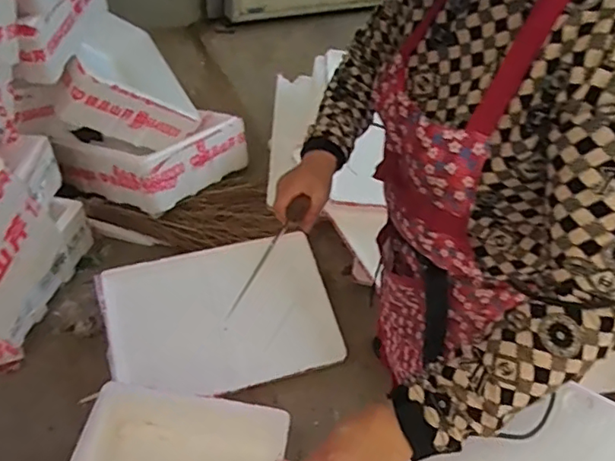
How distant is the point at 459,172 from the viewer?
0.600 meters

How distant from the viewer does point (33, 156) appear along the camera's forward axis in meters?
1.543

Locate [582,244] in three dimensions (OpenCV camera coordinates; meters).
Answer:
(0.243, 0.012, 0.495)

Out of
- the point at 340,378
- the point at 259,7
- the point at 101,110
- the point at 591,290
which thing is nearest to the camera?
the point at 591,290

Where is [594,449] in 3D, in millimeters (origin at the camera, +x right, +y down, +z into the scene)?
(293, 223, 573)

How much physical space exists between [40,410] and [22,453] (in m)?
0.175

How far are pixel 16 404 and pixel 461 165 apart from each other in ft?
4.138

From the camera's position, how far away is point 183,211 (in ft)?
5.652

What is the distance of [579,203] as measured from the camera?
1.629 feet

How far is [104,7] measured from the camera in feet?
5.930

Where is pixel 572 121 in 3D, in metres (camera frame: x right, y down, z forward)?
(0.233, -0.096, 0.494)

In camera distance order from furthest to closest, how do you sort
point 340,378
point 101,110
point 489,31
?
point 101,110
point 340,378
point 489,31

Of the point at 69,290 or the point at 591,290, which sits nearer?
the point at 591,290

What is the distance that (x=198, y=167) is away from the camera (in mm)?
1760

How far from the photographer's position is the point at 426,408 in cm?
51.1

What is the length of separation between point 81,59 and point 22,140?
35.7cm

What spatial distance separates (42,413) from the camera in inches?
56.24

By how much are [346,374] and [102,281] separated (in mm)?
705

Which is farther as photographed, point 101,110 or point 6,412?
point 101,110

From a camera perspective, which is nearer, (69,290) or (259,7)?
(69,290)

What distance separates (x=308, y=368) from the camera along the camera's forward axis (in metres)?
1.521

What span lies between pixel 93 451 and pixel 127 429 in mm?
78

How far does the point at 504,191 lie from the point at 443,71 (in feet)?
0.500
